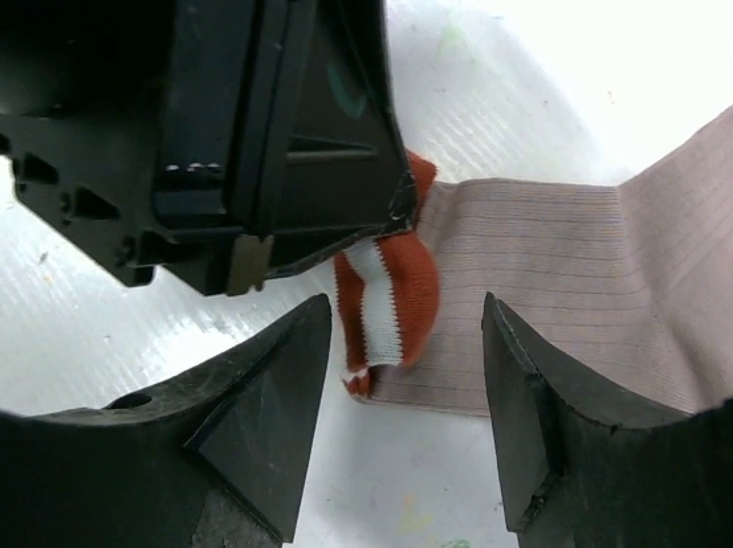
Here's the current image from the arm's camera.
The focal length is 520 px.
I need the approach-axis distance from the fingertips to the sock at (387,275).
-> 0.014 m
